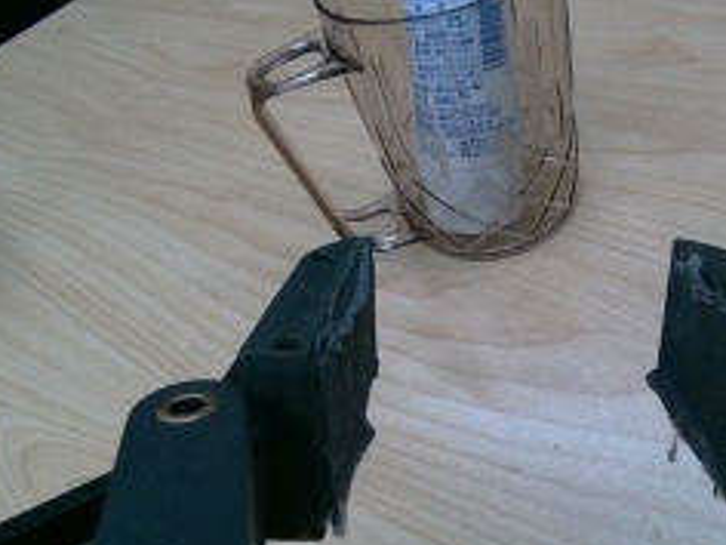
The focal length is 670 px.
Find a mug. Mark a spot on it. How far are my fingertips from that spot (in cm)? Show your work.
Where the fingertips would meet: at (519, 306), depth ~ 11.2 cm
Mug: at (478, 161), depth ~ 21.6 cm
Forward = object depth - fingertip depth = 21.6 - 11.2 = 10.4 cm
Right of the fingertips ~ -0.5 cm
Down from the fingertips ~ -4.1 cm
Total distance = sqrt(forward**2 + right**2 + down**2) = sqrt(10.4**2 + (-0.5)**2 + (-4.1)**2) = 11.2 cm
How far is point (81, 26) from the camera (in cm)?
50.3
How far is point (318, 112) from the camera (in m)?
0.348
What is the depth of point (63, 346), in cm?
27.1
